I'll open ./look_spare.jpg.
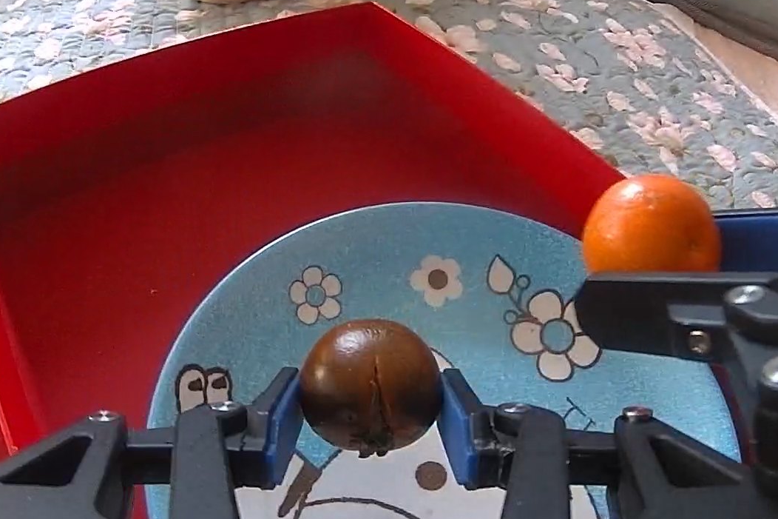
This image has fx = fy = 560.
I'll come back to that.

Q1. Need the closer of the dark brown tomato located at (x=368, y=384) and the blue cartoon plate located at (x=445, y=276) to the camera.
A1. the dark brown tomato

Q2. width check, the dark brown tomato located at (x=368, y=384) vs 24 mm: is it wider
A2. yes

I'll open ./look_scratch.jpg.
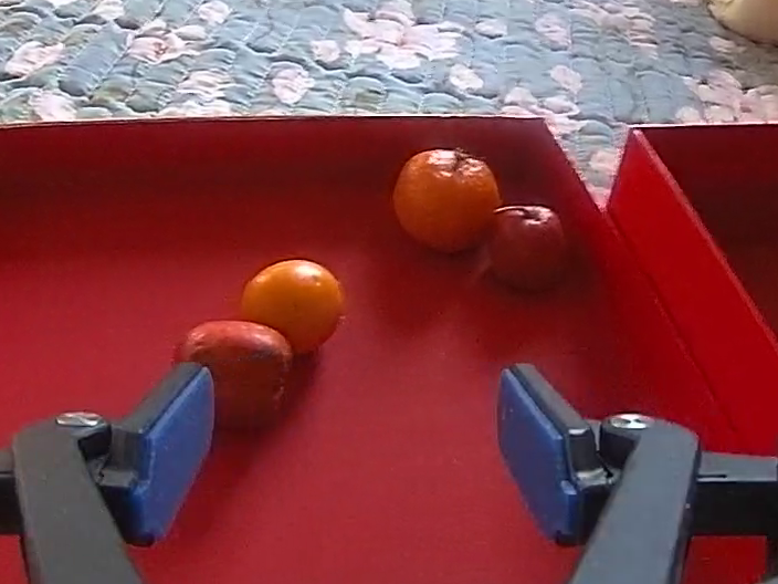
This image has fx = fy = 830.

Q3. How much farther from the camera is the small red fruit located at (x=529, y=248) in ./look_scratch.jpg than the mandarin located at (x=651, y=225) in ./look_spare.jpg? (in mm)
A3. 177 mm

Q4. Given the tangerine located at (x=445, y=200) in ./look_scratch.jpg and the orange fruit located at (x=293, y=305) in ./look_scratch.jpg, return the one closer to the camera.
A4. the orange fruit

